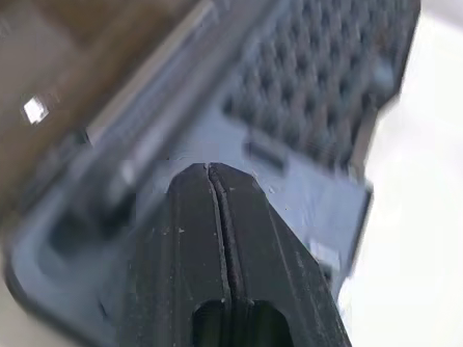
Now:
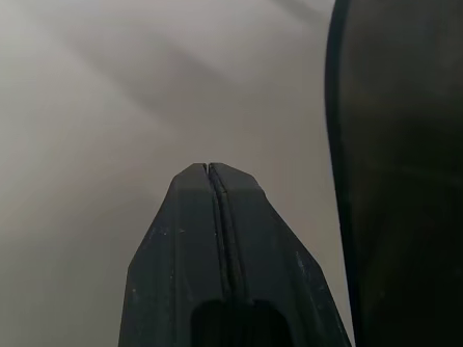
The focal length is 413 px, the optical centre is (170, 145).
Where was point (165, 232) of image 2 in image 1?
on the gripper
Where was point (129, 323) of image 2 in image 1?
on the gripper
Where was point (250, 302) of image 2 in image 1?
on the gripper
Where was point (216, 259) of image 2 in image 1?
on the gripper
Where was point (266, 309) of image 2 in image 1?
on the gripper
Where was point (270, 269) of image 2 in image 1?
on the gripper
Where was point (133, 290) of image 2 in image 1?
on the gripper
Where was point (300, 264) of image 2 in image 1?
on the gripper
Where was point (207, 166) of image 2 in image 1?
on the gripper
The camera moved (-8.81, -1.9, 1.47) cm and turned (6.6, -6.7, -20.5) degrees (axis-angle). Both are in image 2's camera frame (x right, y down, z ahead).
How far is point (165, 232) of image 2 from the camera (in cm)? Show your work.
Match in image 1: it moves with the camera, so can't triangulate
Depth by eye ≈ 6.9 cm
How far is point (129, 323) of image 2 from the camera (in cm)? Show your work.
Match in image 1: it moves with the camera, so can't triangulate
Depth by eye ≈ 6.0 cm
